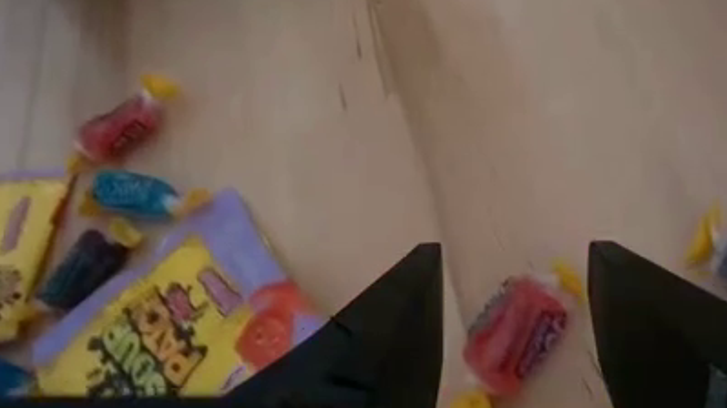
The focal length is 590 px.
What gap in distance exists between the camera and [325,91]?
0.738 ft

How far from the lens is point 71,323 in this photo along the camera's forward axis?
215 millimetres

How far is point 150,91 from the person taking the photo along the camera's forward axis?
247 mm

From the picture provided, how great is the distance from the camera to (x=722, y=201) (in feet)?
0.506

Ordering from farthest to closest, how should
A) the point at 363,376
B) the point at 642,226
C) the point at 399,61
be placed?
the point at 399,61 → the point at 642,226 → the point at 363,376

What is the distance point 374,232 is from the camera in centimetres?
19.2

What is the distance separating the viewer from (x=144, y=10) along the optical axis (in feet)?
0.937

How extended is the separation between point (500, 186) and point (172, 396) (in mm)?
113

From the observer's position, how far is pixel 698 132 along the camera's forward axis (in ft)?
0.541

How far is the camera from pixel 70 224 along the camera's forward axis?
24.1cm

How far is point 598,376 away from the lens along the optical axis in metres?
0.150

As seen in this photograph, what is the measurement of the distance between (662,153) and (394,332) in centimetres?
13.2

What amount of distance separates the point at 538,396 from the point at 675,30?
127mm

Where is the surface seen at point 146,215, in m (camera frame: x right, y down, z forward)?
(-0.076, 0.004, 0.224)

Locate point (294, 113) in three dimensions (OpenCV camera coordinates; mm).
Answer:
(-25, -34, 226)

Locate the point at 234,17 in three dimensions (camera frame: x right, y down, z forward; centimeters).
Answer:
(-5.5, -8.1, 26.2)

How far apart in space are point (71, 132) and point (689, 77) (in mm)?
243

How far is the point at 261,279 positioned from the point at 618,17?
148mm

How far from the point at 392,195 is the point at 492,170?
0.111 feet

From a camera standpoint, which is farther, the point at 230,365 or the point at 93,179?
the point at 93,179

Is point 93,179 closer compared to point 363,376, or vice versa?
point 363,376

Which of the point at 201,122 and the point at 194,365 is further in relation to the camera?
the point at 201,122

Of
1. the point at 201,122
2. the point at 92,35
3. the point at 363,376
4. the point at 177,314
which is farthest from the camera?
the point at 92,35
